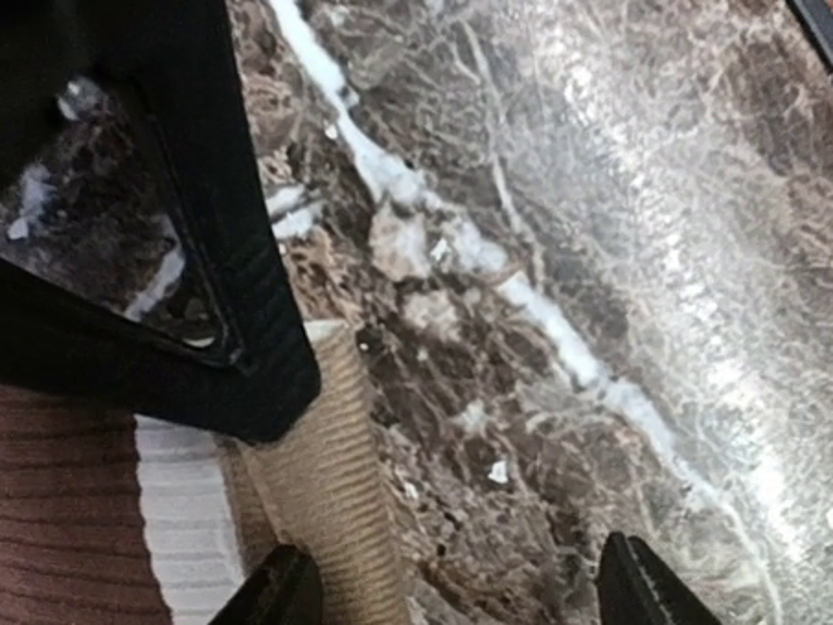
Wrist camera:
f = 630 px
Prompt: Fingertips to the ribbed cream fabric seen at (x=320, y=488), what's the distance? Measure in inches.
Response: ~1 inch

